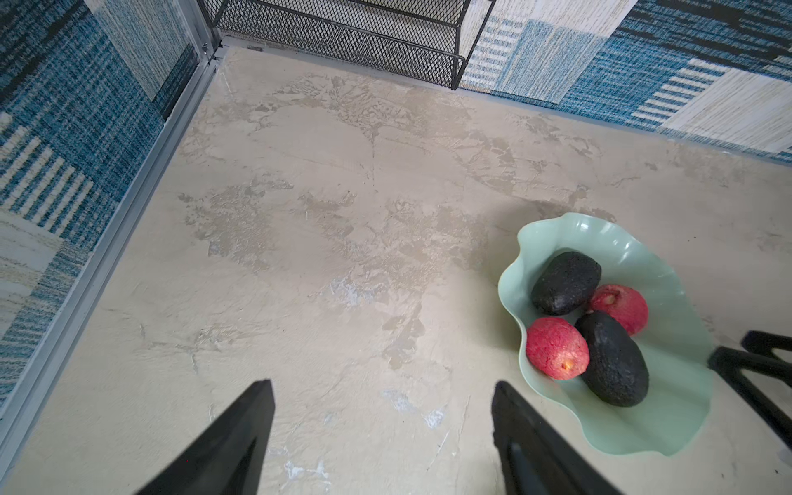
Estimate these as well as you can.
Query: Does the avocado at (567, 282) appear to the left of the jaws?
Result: No
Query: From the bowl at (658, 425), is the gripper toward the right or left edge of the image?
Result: Left
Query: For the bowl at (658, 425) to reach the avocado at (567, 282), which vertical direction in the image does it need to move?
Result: Up
